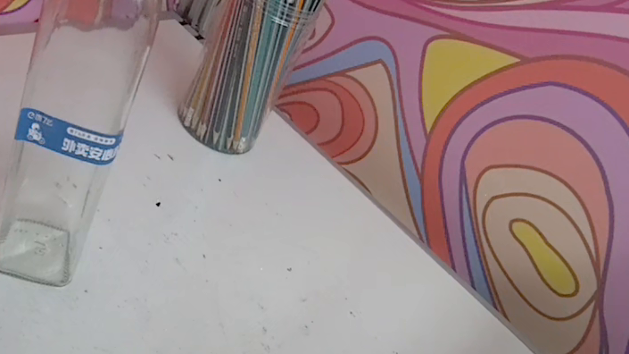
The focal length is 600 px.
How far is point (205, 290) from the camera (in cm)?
45.7
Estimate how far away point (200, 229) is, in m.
0.501
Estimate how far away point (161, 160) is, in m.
0.540
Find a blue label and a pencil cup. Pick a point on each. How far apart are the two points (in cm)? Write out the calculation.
Blue label: at (41, 129), depth: about 31.6 cm
Pencil cup: at (267, 17), depth: about 50.6 cm
Gap across the image: about 17.7 cm
Depth gap = 50.6 - 31.6 = 19.0 cm
Distance = sqrt(gap across the image^2 + depth gap^2) = sqrt(17.7^2 + 19.0^2) = 26.0 cm
